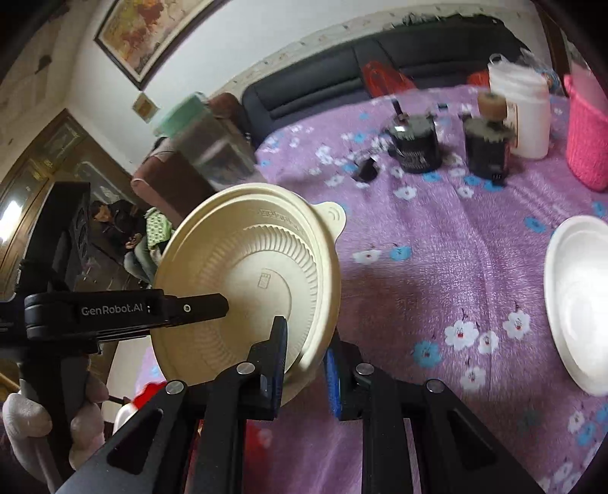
**Question:** Work out how far point column 222, row 96 is from the camera's viewpoint. Use a full sentence.
**Answer:** Point column 222, row 96 is at a depth of 1.343 m.

**Question:** Straight-line distance, point column 453, row 341 to point column 396, row 127? Use a full sentence.
**Answer:** Point column 453, row 341 and point column 396, row 127 sit about 0.230 m from each other.

**Question:** What's the distance from my viewpoint to point column 225, row 398? Use a full sentence.
**Answer:** In camera coordinates, point column 225, row 398 has a depth of 0.061 m.

**Question:** does point column 453, row 341 sit further than 0.3 m away from the lens
Write 1 for yes and 0 for no.
**Answer:** 0

**Question:** what is distance of point column 212, row 185 to the camera
Use a full sentence.
**Answer:** In camera coordinates, point column 212, row 185 has a depth of 0.306 m.

**Question:** what depth is point column 484, row 203 at
Use a full sentence.
**Answer:** In camera coordinates, point column 484, row 203 has a depth of 0.175 m.

**Question:** Which is the more faraway one, point column 396, row 127 or point column 124, row 232? Use a full sentence.
**Answer:** For point column 396, row 127 versus point column 124, row 232, the deeper object is point column 124, row 232.

